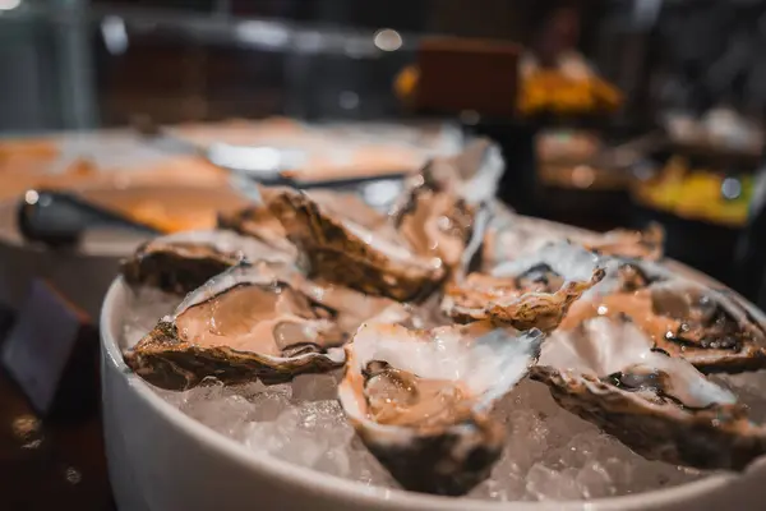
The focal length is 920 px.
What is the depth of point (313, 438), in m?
0.341
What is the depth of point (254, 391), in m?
0.366
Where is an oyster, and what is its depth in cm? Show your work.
Pixel: (238, 334)
Endpoints: (125, 354), (332, 323)
Apparent size = sqrt((332 - 125)**2 + (354 - 323)**2) = 209 px
Actual size ~ 8.5 cm
Distance from the camera = focal length * actual size / apparent size = 920 * 8.5 / 209 = 37.4 cm
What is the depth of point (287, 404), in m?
0.365
